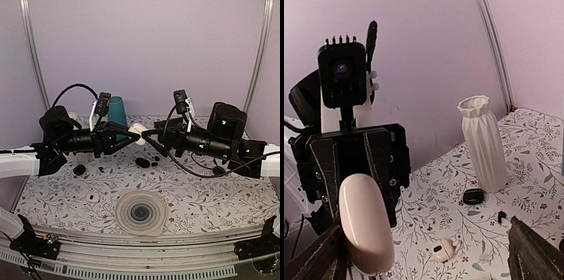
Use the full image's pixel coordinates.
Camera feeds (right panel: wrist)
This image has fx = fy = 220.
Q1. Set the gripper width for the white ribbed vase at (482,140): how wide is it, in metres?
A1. about 0.076 metres

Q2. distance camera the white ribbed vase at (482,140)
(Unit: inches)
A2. about 17.7 inches

